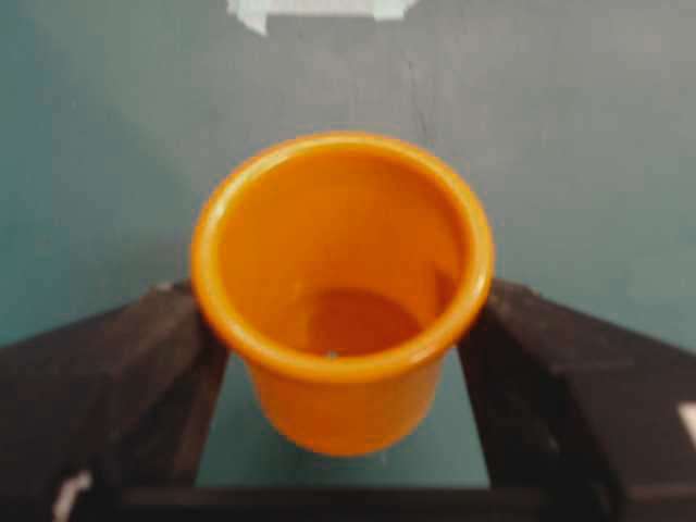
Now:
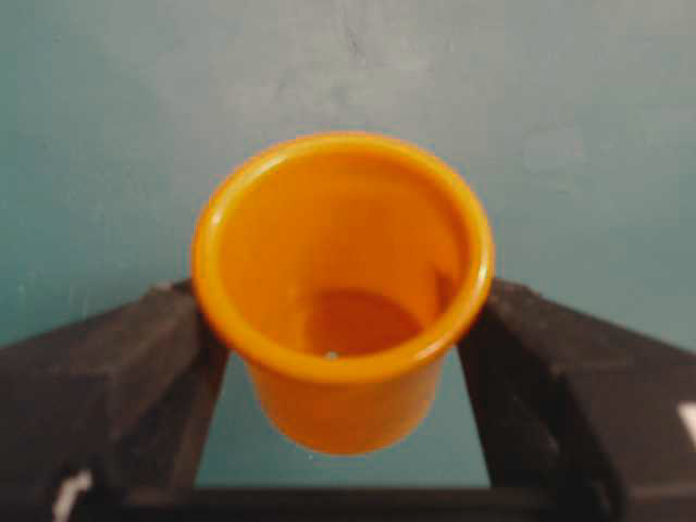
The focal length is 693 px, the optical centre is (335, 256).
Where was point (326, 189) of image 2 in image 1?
moved
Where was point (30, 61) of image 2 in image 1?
[28, 116]
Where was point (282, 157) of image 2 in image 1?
moved
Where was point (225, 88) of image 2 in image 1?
hidden
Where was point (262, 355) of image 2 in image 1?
moved
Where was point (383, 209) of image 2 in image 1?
moved
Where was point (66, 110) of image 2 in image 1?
[67, 183]
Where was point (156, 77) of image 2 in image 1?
[177, 144]
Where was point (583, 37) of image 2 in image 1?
out of view
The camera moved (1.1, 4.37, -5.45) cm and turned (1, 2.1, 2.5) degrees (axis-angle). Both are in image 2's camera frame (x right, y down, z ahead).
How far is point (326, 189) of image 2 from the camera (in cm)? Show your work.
In image 1: it moved, so can't triangulate
Depth ≈ 14.8 cm
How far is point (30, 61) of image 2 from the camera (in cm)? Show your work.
In image 1: (28, 116)
Lens distortion: small
Without the rotation = (28, 116) rotated by (-1, -2.1, -2.5) degrees = (-8, 140)
Parallax in y = 140 - 61 = 79 px
Pixels from centre = 140 - 256 = -116 px
Depth = (focal length * move down - pixels from centre * move ahead) / parallax = (693 * 4.37 - (-116) * (-5.45)) / 79 = (3028.41 - 632.2) / 79 = 2396.21 / 79 = 30.3 cm
